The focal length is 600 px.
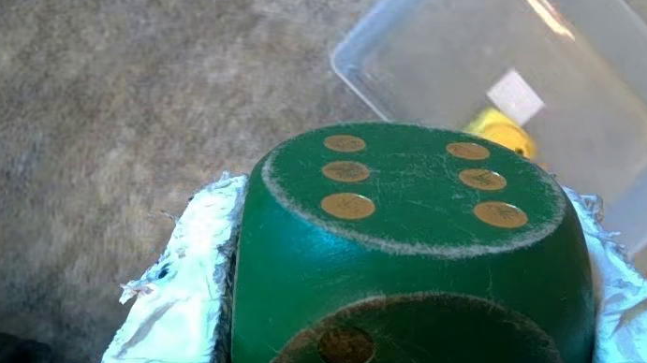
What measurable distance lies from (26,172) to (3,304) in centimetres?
12.4

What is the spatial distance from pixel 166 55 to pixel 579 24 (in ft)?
1.102

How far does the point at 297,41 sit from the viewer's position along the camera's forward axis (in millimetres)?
511

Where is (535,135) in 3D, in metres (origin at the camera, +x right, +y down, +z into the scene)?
(0.177, -0.038, 0.507)

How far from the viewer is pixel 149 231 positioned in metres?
0.535

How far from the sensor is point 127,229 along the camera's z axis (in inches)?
21.06

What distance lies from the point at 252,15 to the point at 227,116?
0.084 m

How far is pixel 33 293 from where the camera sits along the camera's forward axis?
21.48 inches

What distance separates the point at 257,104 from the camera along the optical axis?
518 mm

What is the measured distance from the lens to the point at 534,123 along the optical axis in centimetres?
50.6

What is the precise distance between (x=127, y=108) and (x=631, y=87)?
16.49 inches

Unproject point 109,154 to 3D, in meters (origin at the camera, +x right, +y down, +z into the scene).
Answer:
(-0.183, -0.022, 0.529)

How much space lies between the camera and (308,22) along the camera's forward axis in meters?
0.509

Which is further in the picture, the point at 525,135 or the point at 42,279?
the point at 42,279

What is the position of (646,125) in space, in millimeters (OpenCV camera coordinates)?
(269, -46, 503)

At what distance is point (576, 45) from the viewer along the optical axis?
1.634ft

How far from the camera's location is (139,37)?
0.517 m

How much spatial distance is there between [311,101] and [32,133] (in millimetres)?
241

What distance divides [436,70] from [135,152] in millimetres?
263
